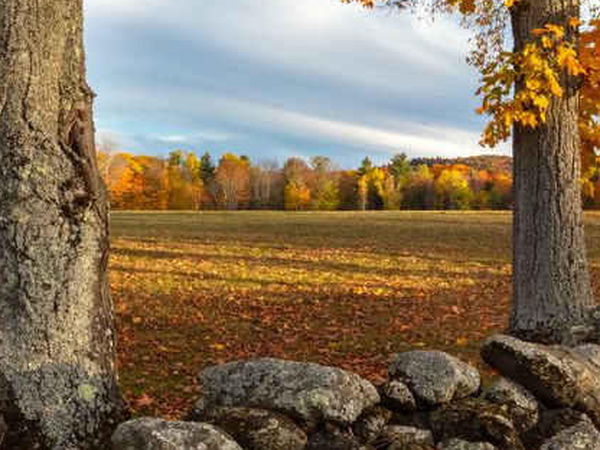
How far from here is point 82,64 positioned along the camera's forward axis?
15.9 ft

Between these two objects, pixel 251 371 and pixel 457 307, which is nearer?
pixel 251 371

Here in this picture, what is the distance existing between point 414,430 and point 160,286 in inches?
537

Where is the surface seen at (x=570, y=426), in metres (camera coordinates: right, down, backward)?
(1.72, 1.29, -5.60)

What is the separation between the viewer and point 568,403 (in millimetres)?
5763

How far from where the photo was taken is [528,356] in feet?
18.9

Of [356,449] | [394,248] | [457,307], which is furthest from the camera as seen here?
[394,248]

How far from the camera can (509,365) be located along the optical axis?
5.83 meters

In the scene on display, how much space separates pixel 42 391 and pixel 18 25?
2225mm

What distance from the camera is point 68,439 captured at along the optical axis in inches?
179

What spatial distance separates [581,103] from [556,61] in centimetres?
102

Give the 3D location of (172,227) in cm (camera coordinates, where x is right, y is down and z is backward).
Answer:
(-691, 5, -4056)

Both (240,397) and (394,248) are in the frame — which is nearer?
(240,397)

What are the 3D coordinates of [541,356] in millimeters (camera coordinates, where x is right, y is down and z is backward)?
(1607, 877, -5774)

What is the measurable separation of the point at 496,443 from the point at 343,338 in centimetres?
778

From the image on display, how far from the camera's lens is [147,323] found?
13367mm

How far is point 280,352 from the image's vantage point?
11.7 metres

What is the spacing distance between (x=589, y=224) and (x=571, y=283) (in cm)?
4152

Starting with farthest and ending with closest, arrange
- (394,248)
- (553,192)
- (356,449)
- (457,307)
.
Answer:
(394,248) > (457,307) > (553,192) > (356,449)

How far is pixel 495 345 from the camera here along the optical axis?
5.91 metres

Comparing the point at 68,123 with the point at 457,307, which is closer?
the point at 68,123

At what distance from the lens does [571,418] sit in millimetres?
5657

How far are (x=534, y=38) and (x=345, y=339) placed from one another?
596 centimetres
